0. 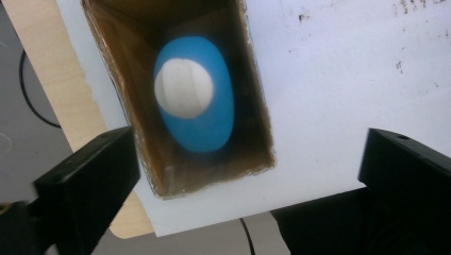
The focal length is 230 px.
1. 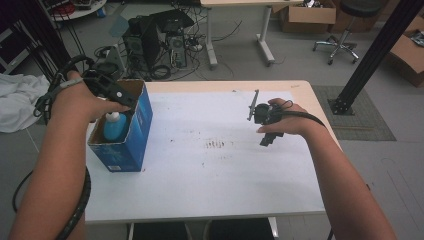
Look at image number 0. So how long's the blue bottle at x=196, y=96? It measures roughly 8.1cm.
